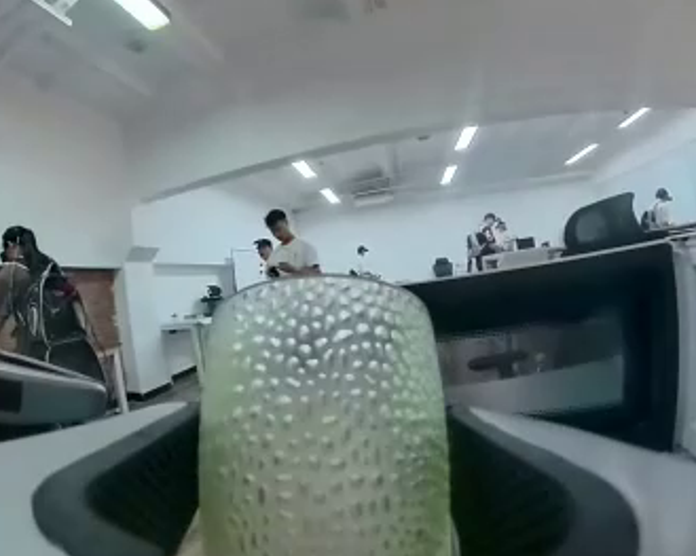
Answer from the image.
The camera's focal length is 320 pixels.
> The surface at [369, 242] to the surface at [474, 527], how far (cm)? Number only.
598
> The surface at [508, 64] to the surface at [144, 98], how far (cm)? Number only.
357
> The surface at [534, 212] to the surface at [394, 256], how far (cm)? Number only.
265
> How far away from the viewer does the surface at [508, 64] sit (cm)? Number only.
226
